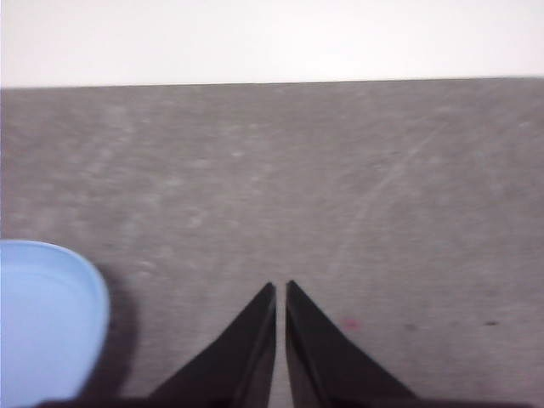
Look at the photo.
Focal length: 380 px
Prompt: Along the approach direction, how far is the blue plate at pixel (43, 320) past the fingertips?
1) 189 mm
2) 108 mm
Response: 2)

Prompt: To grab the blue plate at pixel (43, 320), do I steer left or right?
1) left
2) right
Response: 1)

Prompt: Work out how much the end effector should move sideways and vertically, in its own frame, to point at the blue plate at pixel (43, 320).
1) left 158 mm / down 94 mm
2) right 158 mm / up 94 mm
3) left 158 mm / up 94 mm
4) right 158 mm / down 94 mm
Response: 1)

